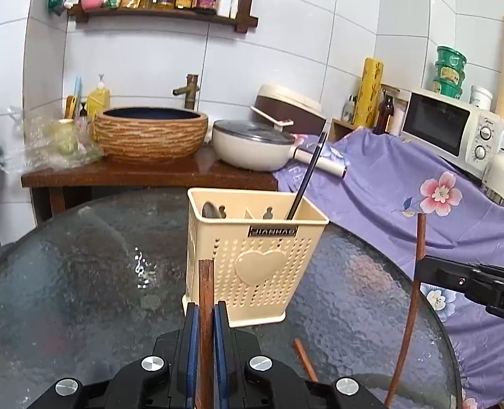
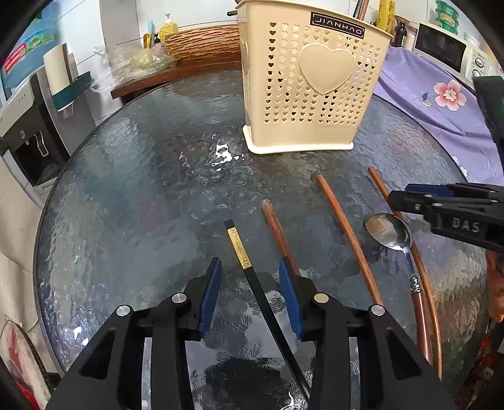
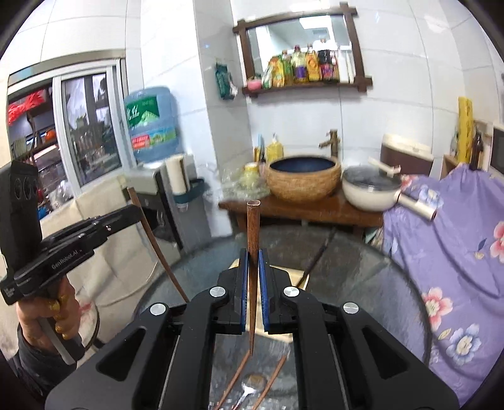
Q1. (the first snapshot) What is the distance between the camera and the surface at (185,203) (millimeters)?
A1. Around 621 mm.

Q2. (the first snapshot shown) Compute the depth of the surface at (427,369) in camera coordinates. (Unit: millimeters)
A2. Around 305 mm.

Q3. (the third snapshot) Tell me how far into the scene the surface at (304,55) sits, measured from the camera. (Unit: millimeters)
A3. It's roughly 806 mm from the lens.

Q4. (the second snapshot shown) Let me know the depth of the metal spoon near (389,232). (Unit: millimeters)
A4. I'd say 131 mm.

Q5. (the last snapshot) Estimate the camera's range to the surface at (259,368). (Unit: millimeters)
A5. Estimated at 281 mm.

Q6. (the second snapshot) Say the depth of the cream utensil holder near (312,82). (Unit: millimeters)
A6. It's about 134 mm away.

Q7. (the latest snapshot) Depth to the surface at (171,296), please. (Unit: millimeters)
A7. Its depth is about 476 mm.

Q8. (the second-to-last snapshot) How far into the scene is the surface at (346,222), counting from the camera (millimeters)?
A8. About 144 mm from the camera.

